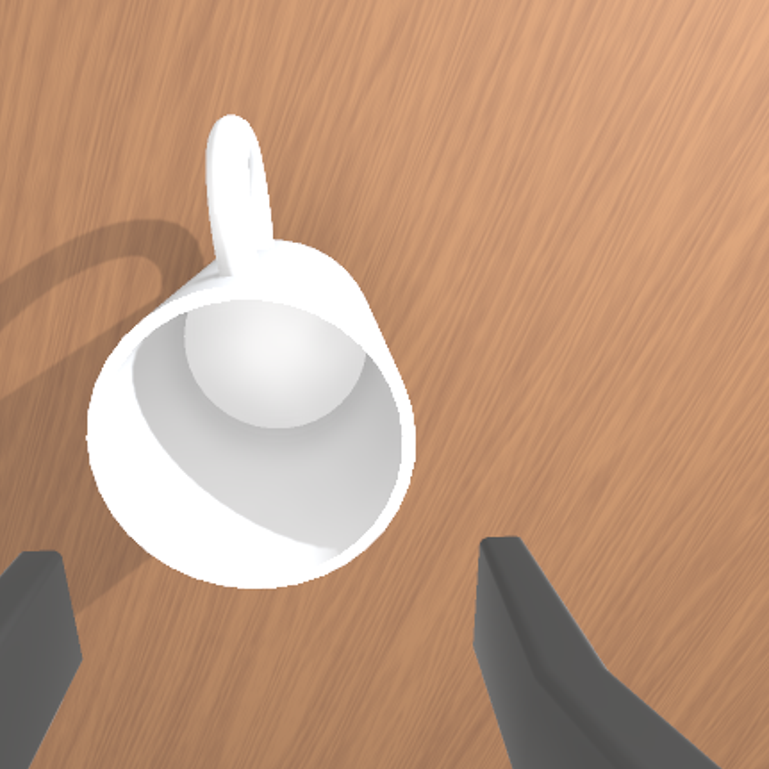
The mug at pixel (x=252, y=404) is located 156 millimetres from the end effector's fingertips.
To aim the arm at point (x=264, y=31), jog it 10 millimetres left and 110 millimetres up.
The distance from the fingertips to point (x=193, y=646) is 214 millimetres.
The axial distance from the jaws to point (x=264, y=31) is 159 millimetres.
